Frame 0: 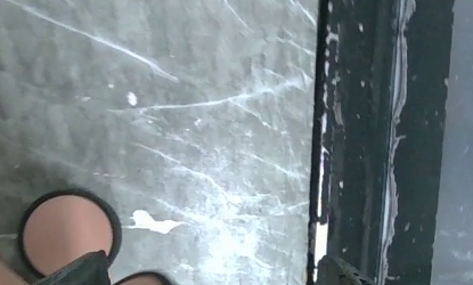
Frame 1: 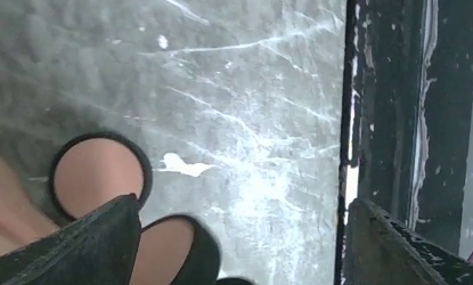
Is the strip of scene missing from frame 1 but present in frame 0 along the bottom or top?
top
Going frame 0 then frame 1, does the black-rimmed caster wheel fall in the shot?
no
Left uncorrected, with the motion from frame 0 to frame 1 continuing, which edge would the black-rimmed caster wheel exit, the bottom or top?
top
